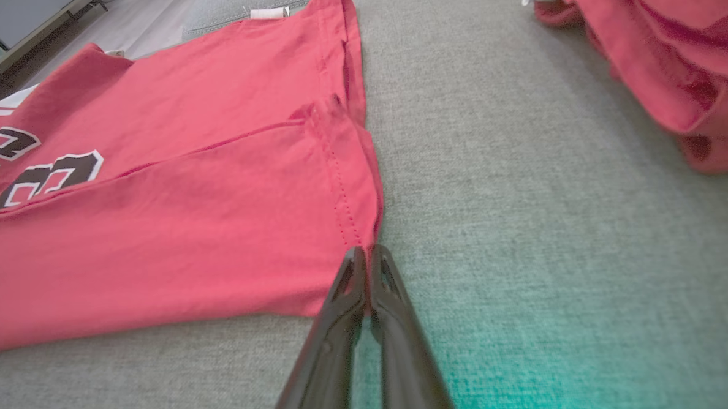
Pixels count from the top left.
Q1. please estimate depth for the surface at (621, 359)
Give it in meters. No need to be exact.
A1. The surface at (621, 359) sits 0.07 m from the camera.

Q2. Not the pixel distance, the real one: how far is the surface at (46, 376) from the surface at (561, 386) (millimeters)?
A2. Between the surface at (46, 376) and the surface at (561, 386), the distance is 172 mm.

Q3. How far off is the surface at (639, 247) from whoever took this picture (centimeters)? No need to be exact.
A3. The surface at (639, 247) is at a depth of 9 cm.

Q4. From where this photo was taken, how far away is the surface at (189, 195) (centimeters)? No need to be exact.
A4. Measured from the camera, the surface at (189, 195) is 13 cm away.

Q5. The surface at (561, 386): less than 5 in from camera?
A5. yes

